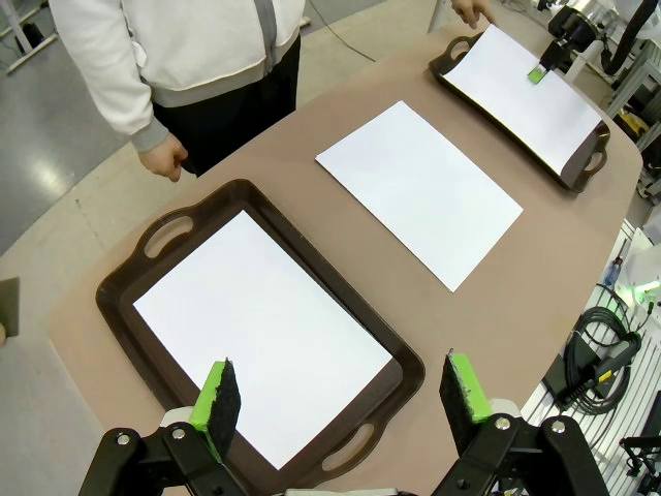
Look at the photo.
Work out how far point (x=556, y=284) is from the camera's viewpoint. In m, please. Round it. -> About 0.54 m.
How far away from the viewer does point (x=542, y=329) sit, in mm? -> About 508 mm.
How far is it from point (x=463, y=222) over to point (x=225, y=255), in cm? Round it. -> About 37 cm.
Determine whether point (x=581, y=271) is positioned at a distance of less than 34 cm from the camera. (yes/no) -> No.
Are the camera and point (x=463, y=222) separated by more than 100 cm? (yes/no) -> No.
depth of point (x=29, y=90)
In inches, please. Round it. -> About 68 in.
